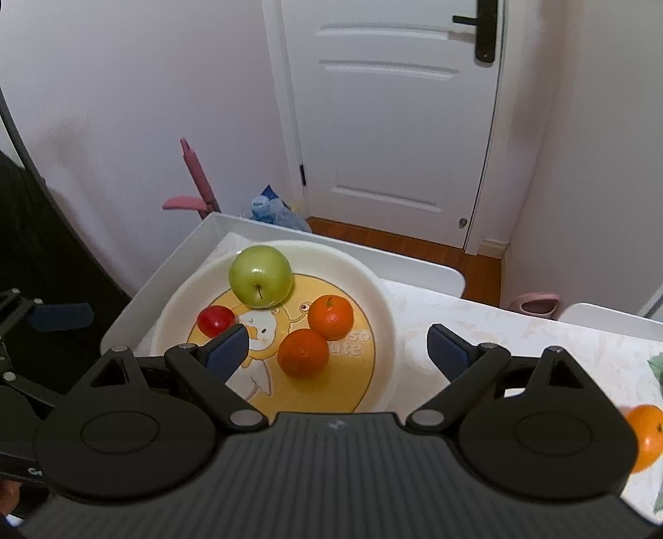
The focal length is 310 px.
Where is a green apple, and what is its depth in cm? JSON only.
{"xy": [260, 275], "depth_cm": 24.0}
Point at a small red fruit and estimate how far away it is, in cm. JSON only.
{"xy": [216, 320], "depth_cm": 23.4}
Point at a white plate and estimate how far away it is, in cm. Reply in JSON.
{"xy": [373, 282], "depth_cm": 24.9}
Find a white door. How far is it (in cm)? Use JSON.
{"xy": [397, 124], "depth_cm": 102.4}
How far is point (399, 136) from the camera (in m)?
1.056
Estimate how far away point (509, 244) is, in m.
1.166
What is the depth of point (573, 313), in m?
0.219
